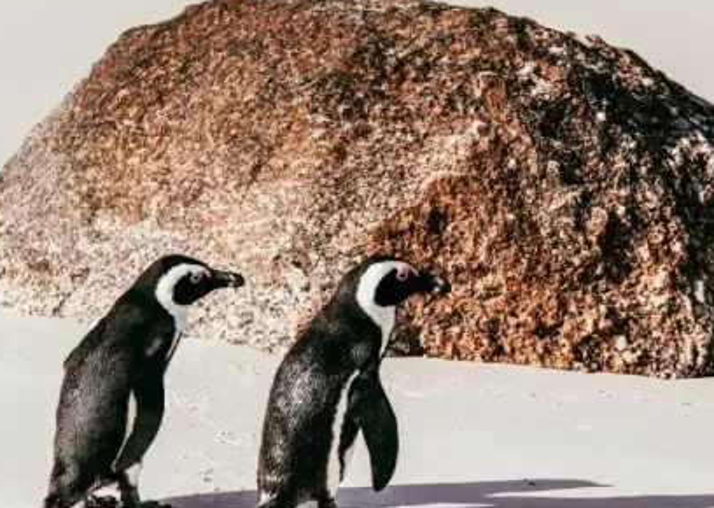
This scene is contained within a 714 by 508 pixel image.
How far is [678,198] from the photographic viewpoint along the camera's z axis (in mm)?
16752

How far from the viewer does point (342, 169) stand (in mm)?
16639

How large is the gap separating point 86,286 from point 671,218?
291 cm

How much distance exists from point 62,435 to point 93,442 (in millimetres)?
171

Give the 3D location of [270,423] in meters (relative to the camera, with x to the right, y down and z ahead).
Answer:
(-0.29, 0.56, 11.62)

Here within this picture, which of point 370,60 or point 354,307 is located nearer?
point 354,307

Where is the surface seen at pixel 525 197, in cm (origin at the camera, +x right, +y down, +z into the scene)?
(79, -26, 1638)

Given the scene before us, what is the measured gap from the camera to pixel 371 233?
16.3m

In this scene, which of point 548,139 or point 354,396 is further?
point 548,139

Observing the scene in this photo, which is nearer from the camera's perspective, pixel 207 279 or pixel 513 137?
pixel 207 279

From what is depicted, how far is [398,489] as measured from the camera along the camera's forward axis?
12.6 metres

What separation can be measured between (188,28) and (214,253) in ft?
8.20

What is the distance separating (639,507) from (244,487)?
4.82 ft

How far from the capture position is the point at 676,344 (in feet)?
53.0

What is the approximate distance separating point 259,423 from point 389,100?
3.36m

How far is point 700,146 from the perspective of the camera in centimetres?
1730

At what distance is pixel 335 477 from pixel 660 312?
4.90m

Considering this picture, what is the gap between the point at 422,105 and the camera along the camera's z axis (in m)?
16.9

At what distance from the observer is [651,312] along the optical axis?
1621 centimetres

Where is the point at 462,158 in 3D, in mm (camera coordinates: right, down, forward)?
(495, -446, 16447)

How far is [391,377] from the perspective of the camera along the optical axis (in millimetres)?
15496
